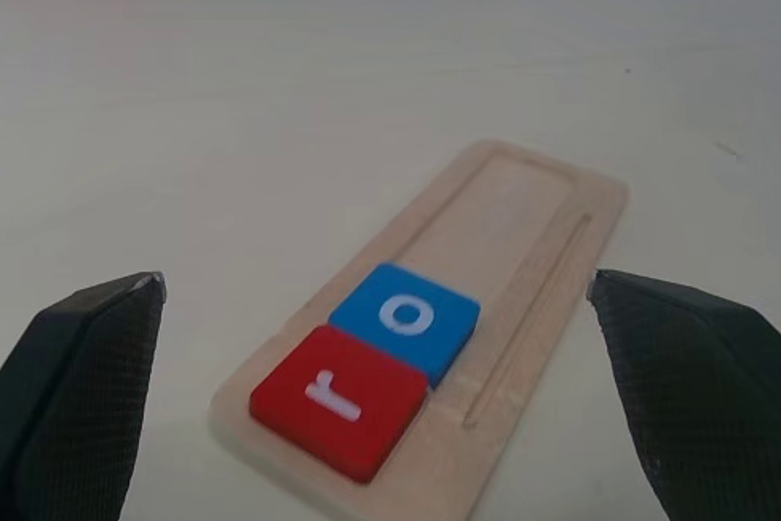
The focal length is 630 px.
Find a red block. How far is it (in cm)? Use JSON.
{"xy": [344, 400], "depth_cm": 14.2}
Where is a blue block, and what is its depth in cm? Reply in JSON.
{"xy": [411, 318], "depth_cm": 16.4}
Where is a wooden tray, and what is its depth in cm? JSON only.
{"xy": [510, 227], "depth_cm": 20.7}
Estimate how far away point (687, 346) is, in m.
0.078
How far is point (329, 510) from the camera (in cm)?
12.5
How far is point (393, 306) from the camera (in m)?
0.168
